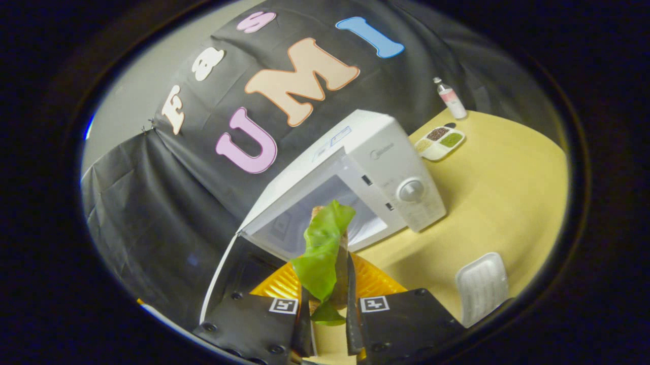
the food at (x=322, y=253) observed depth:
10.3 centimeters
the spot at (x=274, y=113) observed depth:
55.5 centimeters
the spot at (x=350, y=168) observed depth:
24.1 centimeters
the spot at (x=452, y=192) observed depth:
28.8 centimeters
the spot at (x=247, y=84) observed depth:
48.1 centimeters
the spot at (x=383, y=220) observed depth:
29.9 centimeters
